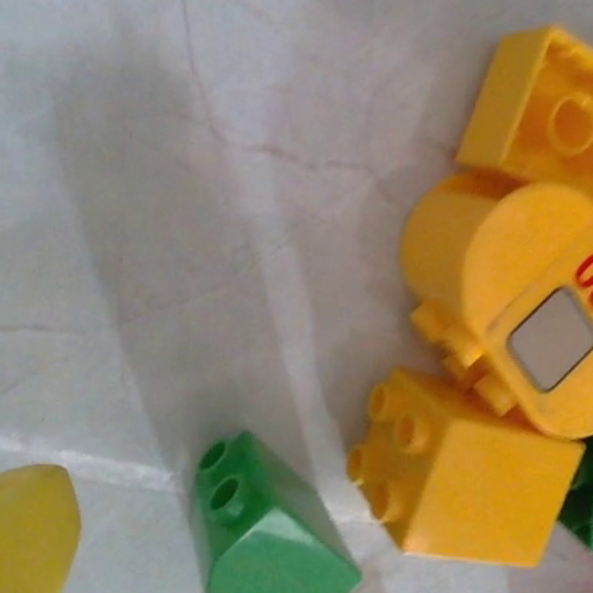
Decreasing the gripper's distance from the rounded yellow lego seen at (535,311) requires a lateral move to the right.
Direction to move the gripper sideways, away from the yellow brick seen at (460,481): left.
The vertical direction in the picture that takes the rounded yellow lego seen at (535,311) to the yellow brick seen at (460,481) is down.
